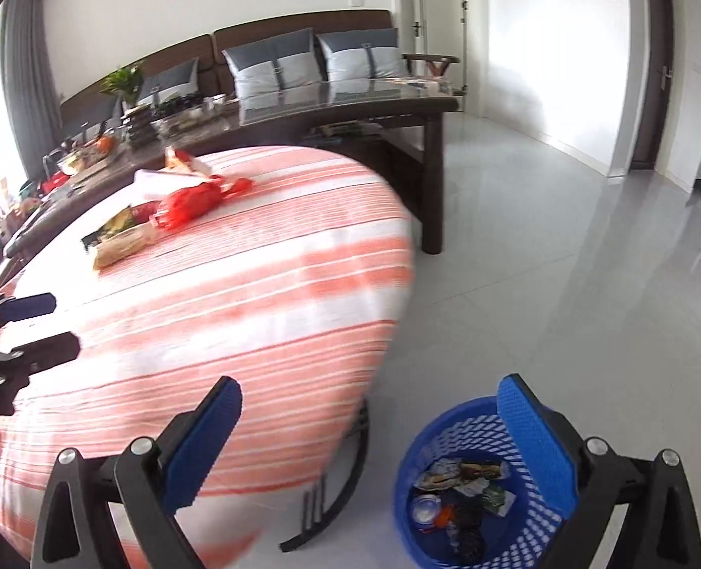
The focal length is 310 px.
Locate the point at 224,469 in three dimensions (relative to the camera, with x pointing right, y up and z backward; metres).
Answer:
(-0.063, -0.089, -0.123)

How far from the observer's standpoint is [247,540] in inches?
4.30

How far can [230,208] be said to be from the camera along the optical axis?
1.090 feet

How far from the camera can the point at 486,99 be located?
2.365 m

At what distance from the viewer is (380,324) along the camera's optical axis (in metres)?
0.188

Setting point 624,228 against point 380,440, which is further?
point 624,228

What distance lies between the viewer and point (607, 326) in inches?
26.51

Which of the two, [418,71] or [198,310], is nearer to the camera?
[198,310]

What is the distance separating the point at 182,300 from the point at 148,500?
0.201 meters

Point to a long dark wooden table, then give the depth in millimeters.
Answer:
(347, 104), 608 millimeters

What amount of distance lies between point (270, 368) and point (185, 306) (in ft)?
0.329

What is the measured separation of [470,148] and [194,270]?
1.963 m

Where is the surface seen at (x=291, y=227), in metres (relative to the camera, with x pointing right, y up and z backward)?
(-0.055, 0.052, -0.280)

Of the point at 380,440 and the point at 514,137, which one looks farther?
the point at 514,137

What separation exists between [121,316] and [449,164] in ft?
5.461

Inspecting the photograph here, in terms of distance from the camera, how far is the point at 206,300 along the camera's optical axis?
0.218 metres

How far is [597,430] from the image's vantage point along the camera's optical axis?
1.547 feet

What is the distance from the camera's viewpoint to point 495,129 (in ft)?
7.076
